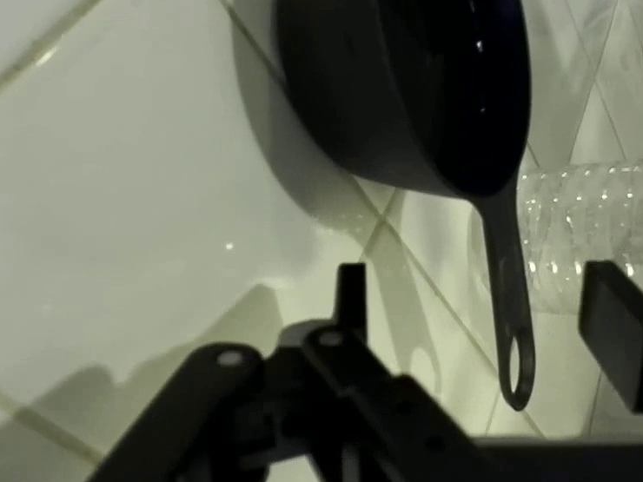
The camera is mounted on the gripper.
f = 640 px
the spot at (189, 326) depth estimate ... 16.9 centimetres
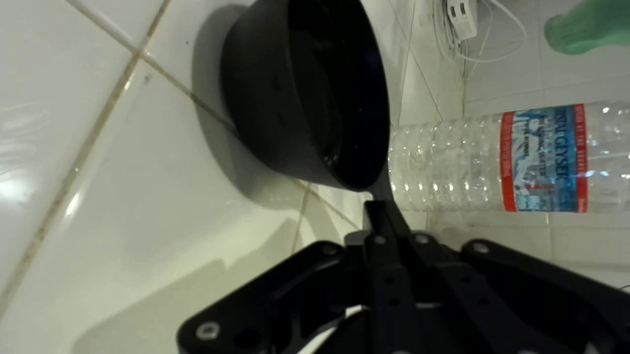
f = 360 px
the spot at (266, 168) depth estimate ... 18.5 centimetres
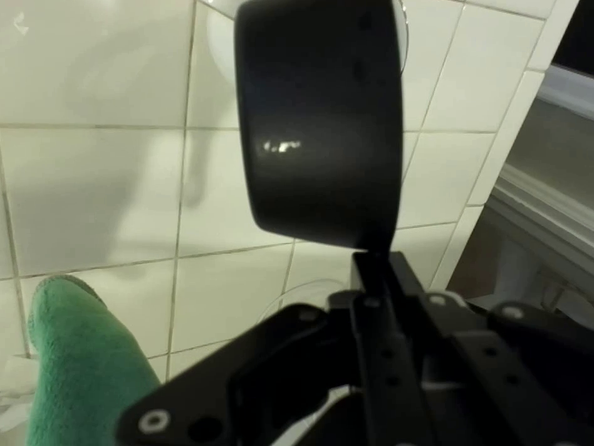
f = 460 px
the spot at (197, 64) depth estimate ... 31.1 centimetres
